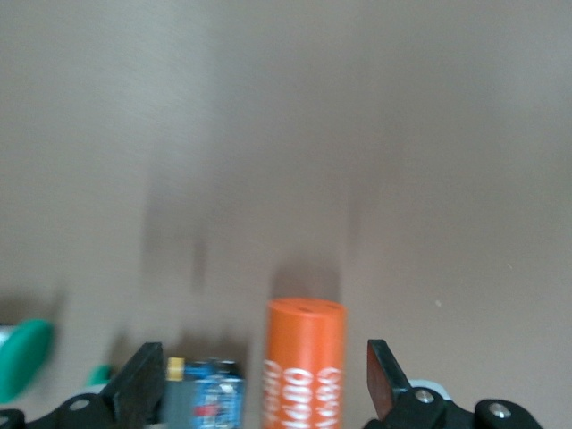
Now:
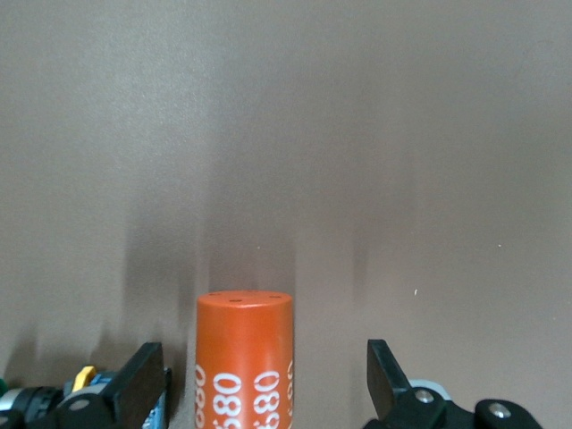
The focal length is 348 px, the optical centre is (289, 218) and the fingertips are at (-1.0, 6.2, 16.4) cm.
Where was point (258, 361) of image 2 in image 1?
[322, 359]
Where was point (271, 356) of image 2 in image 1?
[331, 355]
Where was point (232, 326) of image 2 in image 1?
[302, 330]
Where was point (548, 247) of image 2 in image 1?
[549, 267]
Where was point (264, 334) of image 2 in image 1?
[327, 338]
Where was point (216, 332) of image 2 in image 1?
[287, 333]
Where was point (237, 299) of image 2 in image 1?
[303, 308]
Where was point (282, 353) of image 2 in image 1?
[340, 353]
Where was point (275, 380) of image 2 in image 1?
[334, 374]
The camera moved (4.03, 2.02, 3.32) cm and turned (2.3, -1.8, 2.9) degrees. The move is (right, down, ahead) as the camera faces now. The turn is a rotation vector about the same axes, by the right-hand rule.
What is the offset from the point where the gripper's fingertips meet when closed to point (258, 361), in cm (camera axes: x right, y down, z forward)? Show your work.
Match in image 1: (322, 359)
Lens distortion: small
Corrected for the turn = (322, 359) rotated by (-2.3, 1.8, -2.9) degrees = (341, 374)
Parallax in x = 341 - 258 = 83 px
Pixels from centre = 341 - 289 = 52 px
Depth = (focal length * move right - pixels from centre * move ahead) / parallax = (348 * 4.03 - 52 * 3.32) / 83 = (1402.44 - 172.64) / 83 = 1229.8 / 83 = 14.8 cm
Right of the camera = (x - centre x) * depth / focal length = (258 - 289) * 14.8 / 348 = -1.3 cm
Down from the camera = (y - centre y) * depth / focal length = (361 - 218) * 14.8 / 348 = 6.1 cm
From the fingertips = (right, down, depth) - fingertips = (-1.3, 6.1, 14.8) - (-1.0, 6.2, 16.4) = (-0.3, -0.1, -1.6) cm
Between the fingers? yes
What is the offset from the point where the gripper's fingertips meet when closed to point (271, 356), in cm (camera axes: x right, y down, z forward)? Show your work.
Match in image 1: (331, 355)
Lens distortion: small
Corrected for the turn = (331, 355) rotated by (-2.3, 1.8, -2.9) degrees = (350, 369)
Parallax in x = 350 - 271 = 79 px
Pixels from centre = 350 - 289 = 61 px
Depth = (focal length * move right - pixels from centre * move ahead) / parallax = (348 * 4.03 - 61 * 3.32) / 79 = (1402.44 - 202.52) / 79 = 1199.92 / 79 = 15.2 cm
Right of the camera = (x - centre x) * depth / focal length = (271 - 289) * 15.2 / 348 = -0.8 cm
Down from the camera = (y - centre y) * depth / focal length = (356 - 218) * 15.2 / 348 = 6.0 cm
From the fingertips = (right, down, depth) - fingertips = (-0.8, 6.0, 15.2) - (-1.0, 6.2, 16.4) = (0.2, -0.2, -1.2) cm
Between the fingers? yes
